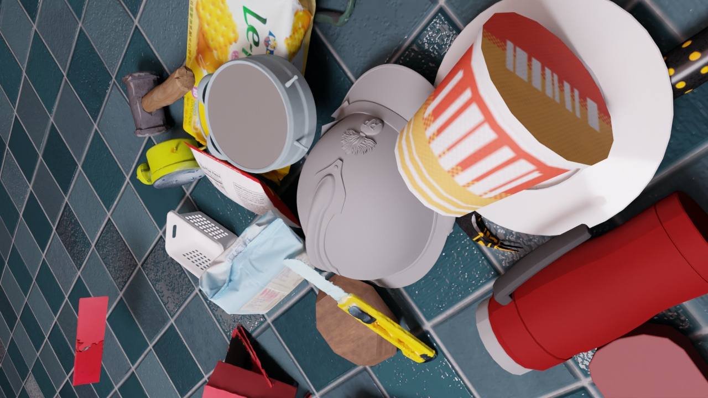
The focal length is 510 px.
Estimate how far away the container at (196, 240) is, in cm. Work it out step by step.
Edges: (167, 214), (220, 255)
Real size parallel to the image plane ≈ 10.4 cm
Size in the image = √((220 - 167)² + (255 - 214)²) = 67 px
Distance from the camera = focal length · real size / size in the image = 510 · 10.4 / 67 = 79.2 cm
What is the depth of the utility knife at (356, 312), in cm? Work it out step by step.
Edges: (290, 259), (429, 361)
Real size parallel to the image plane ≈ 19.2 cm
Size in the image = √((429 - 290)² + (361 - 259)²) = 172 px
Distance from the camera = focal length · real size / size in the image = 510 · 19.2 / 172 = 56.9 cm
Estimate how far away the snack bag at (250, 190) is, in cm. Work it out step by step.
Edges: (195, 159), (299, 223)
Real size parallel to the image plane ≈ 15.6 cm
Size in the image = √((299 - 195)² + (223 - 159)²) = 122 px
Distance from the camera = focal length · real size / size in the image = 510 · 15.6 / 122 = 65.2 cm
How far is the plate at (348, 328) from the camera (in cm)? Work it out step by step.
Edges: (356, 279), (356, 365)
Real size parallel to the image plane ≈ 10.9 cm
Size in the image = 365 - 279 = 86 px
Distance from the camera = focal length · real size / size in the image = 510 · 10.9 / 86 = 64.6 cm
